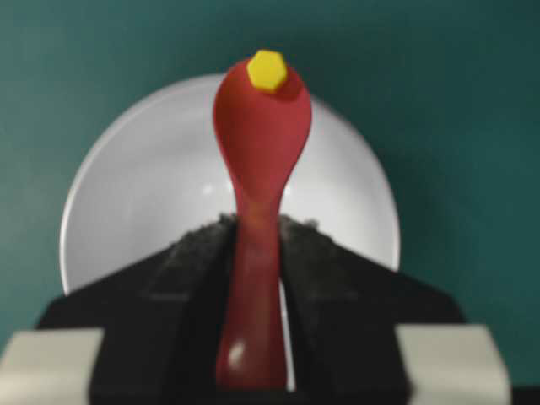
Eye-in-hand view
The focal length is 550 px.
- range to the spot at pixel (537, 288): 30.3 cm.
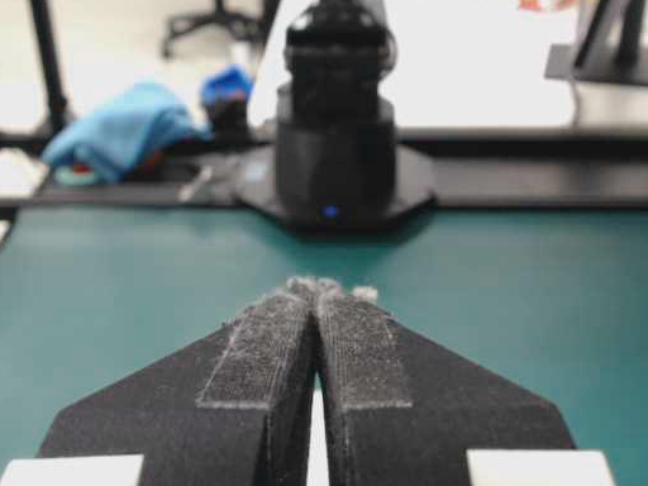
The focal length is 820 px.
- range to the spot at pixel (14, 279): 71.7 cm.
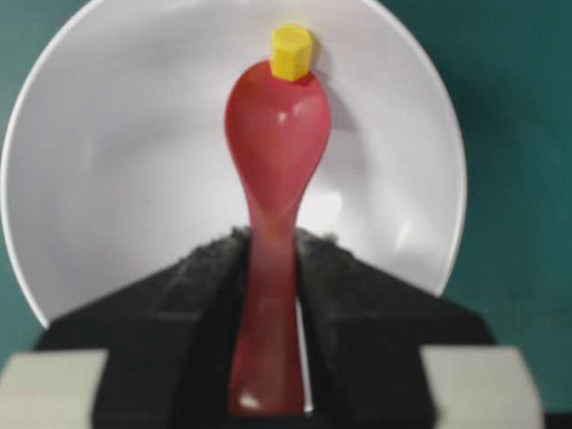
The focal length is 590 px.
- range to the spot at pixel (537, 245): 25.4 cm.
